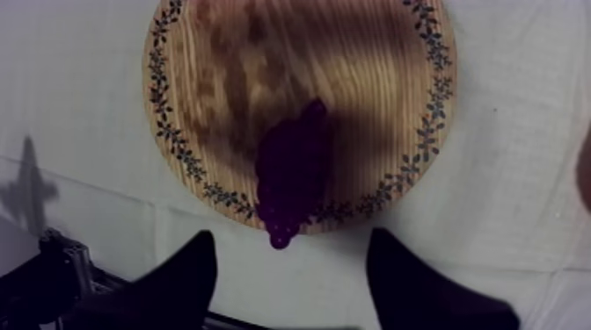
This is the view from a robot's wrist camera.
From the grapes located at (295,171) to the board located at (263,69) it is 4 inches.
Point (59,242) sits 16 inches from the camera.
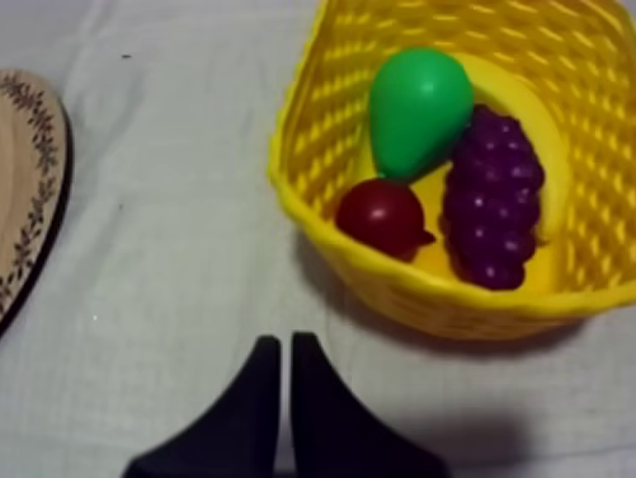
From the grapes located at (493,197) to the basket located at (461,305) it is 4 inches.
Point (616,298) sits 6 inches from the camera.
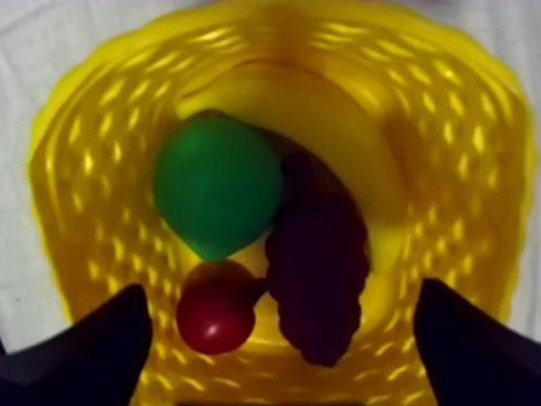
From the small red fruit located at (213,310) to the green pear located at (217,184) it is 3 inches.
Point (105,241) sits 7 inches from the camera.
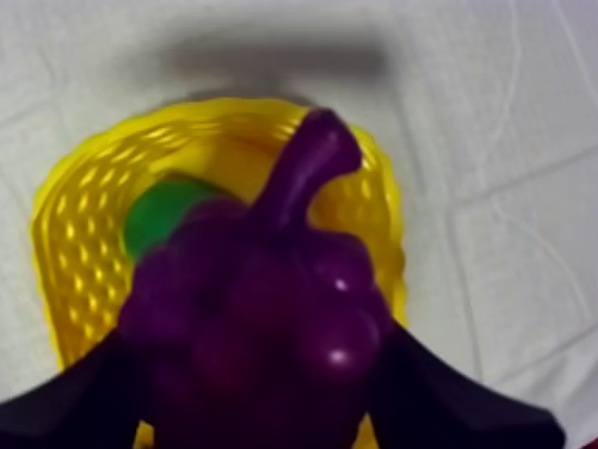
From the green fruit located at (158,213) to point (517,371) it is 12 inches.
The green fruit located at (158,213) sits 10 inches from the camera.
